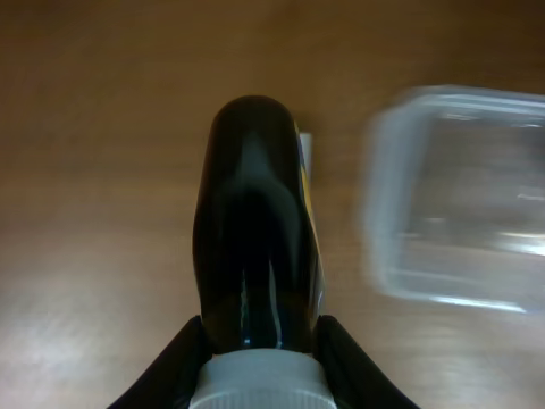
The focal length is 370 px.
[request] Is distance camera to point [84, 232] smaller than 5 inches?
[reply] no
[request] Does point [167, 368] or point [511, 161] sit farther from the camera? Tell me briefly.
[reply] point [511, 161]
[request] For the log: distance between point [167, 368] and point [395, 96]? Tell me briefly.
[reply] My estimate is 11.7 inches.
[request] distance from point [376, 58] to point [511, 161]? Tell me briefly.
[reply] About 5.9 inches.
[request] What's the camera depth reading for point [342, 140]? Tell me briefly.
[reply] Somewhere near 12.5 inches.
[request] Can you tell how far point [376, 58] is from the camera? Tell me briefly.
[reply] 11.9 inches or so.
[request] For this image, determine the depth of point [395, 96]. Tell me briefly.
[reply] Maybe 12.2 inches.
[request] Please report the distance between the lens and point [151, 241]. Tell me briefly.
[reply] About 13.3 inches from the camera.
